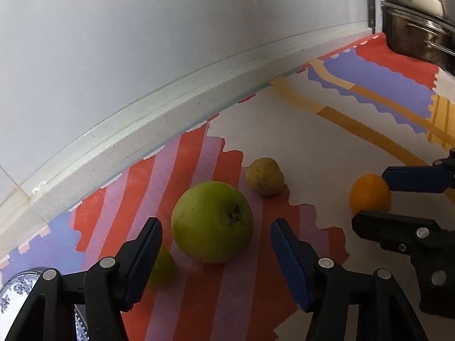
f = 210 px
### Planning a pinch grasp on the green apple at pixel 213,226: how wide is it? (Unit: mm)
Around 47 mm, I'd say.

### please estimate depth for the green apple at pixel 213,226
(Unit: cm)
Roughly 10.7 cm from the viewpoint.

